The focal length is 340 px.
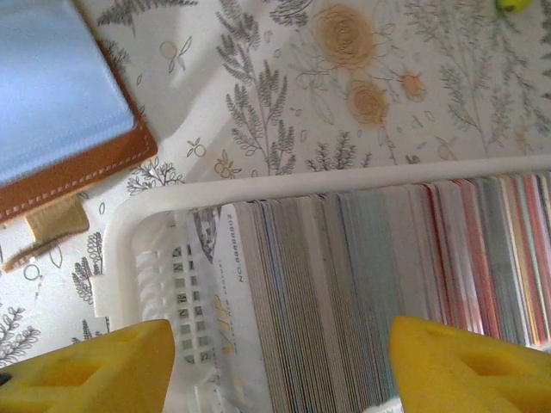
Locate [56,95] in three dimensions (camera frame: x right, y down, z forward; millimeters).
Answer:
(-99, -49, 148)

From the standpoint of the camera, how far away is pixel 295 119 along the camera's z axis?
0.187 m

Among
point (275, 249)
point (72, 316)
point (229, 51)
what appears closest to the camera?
point (275, 249)

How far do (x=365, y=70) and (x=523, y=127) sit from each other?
0.462 ft

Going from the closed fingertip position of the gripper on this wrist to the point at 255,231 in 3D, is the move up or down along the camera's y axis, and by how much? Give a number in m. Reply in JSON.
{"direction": "up", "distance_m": 0.027}

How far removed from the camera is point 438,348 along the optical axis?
2.76 inches

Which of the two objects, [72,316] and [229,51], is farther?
[229,51]

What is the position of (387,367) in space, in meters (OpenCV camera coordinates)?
(0.043, 0.063, 0.131)

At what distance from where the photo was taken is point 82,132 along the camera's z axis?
149 mm

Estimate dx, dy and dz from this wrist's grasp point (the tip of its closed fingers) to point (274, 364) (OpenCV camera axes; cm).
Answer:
(-0.2, 1.9, 2.2)

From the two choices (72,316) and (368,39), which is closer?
(72,316)

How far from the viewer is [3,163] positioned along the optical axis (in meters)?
0.139

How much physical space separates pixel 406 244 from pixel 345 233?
2.9 cm

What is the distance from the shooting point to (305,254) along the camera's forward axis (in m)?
0.122

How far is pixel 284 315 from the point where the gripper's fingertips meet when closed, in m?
0.024

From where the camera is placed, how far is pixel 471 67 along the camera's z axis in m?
0.236

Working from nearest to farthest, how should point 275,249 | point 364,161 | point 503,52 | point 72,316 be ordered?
point 275,249
point 72,316
point 364,161
point 503,52

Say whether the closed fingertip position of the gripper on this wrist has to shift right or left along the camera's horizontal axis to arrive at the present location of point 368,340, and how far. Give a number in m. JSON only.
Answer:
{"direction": "right", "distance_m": 0.033}

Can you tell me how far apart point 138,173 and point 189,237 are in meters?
0.039

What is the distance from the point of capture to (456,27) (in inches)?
9.20

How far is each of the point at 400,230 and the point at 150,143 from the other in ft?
0.392

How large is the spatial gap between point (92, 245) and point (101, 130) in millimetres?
52

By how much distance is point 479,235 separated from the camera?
0.500 ft

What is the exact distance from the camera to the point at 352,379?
0.125 metres

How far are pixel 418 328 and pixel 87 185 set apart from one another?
0.463 feet

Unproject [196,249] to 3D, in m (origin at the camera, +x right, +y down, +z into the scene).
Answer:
(-0.038, 0.020, 0.155)

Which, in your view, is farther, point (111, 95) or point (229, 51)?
point (229, 51)
